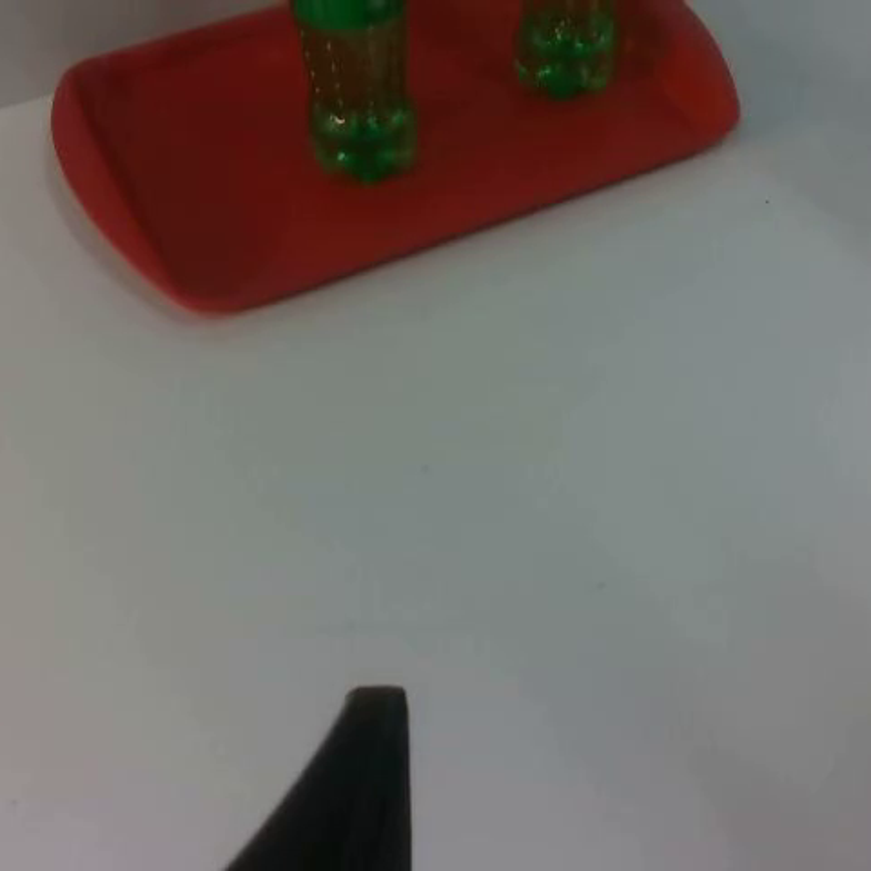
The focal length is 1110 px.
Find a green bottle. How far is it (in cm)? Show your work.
Position in the image: (352, 37)
Endpoints: (311, 92), (405, 84)
Apparent span = √((405 - 311)² + (92 - 84)²) = 94 px
Actual span ≈ 5.1 cm
Distance = focal length · actual span / apparent span = 1110 · 5.1 / 94 = 60.2 cm
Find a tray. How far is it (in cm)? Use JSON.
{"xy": [180, 131], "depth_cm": 66.9}
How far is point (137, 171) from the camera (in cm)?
64.5
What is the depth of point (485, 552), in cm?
47.6
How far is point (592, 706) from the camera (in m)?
0.429
